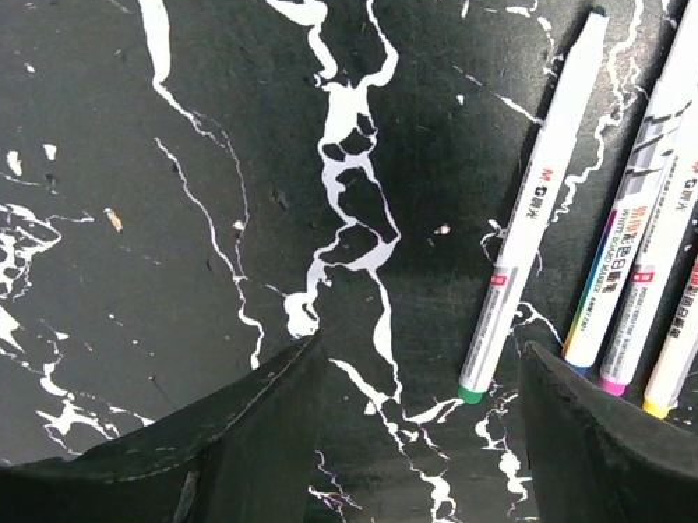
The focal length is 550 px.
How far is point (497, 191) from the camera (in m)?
0.157
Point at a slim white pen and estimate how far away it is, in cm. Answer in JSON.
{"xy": [552, 155], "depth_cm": 14.1}
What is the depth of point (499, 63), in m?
0.136
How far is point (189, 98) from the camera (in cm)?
14.1
